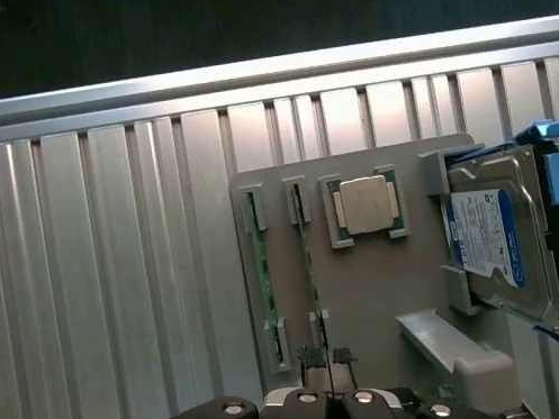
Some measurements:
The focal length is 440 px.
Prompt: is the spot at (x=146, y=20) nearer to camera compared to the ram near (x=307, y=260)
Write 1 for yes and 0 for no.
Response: 0

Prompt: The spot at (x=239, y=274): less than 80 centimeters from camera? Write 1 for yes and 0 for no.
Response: 1

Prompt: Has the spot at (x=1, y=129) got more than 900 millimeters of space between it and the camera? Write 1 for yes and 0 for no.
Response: 0

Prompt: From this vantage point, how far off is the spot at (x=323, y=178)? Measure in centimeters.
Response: About 35.7 centimeters.

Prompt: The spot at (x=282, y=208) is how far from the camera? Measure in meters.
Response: About 0.367 meters.

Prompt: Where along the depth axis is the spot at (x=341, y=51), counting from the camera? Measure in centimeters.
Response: About 37.4 centimeters.

